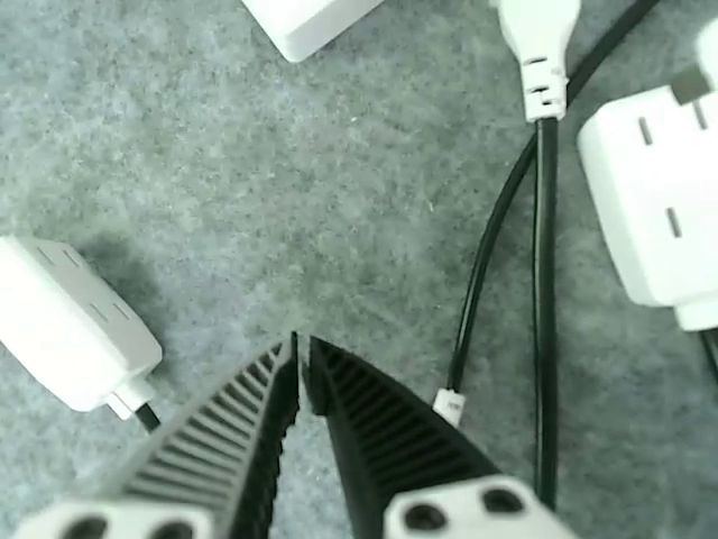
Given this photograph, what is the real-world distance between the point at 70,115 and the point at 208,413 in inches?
4.66

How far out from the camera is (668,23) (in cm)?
13.2

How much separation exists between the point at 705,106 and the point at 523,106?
0.137 ft

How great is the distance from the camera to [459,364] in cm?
13.9

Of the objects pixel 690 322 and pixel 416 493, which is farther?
pixel 690 322

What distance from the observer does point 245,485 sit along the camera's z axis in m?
0.078

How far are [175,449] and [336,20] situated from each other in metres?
0.112

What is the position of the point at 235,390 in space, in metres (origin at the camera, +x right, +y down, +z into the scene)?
(-0.024, 0.024, 0.100)

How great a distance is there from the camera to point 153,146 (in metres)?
0.156

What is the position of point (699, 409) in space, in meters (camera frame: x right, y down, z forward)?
(0.089, 0.036, 0.131)

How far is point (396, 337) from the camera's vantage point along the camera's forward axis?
0.471 ft

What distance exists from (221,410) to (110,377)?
2.14 inches

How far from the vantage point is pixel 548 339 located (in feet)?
0.447

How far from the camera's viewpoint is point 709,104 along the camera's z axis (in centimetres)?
11.3

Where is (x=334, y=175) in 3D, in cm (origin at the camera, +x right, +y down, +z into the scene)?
(-0.6, -2.7, 14.7)

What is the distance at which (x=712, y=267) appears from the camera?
113 mm

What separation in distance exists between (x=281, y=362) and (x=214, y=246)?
0.057 meters

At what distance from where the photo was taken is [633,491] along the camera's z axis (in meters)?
0.134

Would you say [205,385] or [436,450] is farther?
[205,385]

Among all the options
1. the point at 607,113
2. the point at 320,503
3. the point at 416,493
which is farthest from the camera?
the point at 320,503

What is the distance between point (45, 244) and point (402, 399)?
11.4 cm

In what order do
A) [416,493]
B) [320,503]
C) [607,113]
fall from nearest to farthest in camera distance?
[416,493] → [607,113] → [320,503]

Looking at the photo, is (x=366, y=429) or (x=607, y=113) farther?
(x=607, y=113)
